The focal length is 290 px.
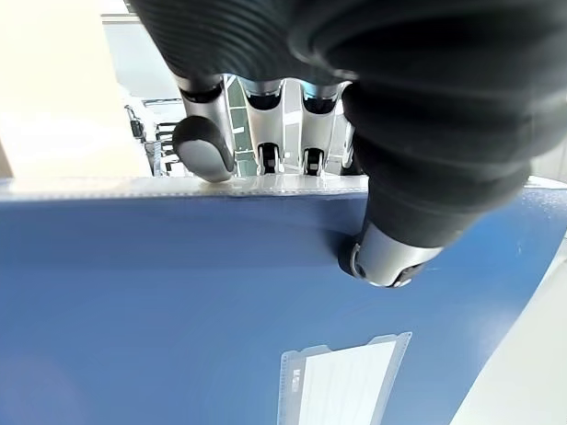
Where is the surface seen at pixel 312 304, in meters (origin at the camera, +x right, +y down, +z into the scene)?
(0.014, 0.045, 0.139)

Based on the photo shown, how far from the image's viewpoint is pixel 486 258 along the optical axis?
15.6cm

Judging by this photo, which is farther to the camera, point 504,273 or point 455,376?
point 455,376

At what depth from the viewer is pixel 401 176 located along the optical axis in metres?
0.06

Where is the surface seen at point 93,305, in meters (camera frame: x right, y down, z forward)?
(-0.075, 0.037, 0.116)

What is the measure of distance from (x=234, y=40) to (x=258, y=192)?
0.05 metres

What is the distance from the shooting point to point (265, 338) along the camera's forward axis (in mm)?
143

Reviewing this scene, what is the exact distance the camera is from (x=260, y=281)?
12.6 centimetres

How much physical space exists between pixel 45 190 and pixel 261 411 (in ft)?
0.52

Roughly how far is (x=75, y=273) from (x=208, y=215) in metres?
0.05

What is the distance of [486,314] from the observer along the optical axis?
0.566 feet

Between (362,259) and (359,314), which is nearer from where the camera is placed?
(362,259)

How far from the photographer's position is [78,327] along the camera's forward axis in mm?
118

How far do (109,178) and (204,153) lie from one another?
3.8 cm

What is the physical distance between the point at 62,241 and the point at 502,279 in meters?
0.21

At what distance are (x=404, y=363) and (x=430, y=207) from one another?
0.16 m

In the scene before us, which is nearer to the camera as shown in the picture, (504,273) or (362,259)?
(362,259)

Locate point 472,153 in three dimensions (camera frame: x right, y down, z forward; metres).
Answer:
(0.032, -0.010, 0.049)

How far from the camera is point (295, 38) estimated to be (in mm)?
61

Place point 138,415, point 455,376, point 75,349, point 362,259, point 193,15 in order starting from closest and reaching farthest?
point 193,15
point 362,259
point 75,349
point 138,415
point 455,376

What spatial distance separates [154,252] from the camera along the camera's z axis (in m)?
0.11

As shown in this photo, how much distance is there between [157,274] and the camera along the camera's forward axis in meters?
0.12

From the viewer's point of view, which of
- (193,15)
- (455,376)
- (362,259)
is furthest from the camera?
(455,376)
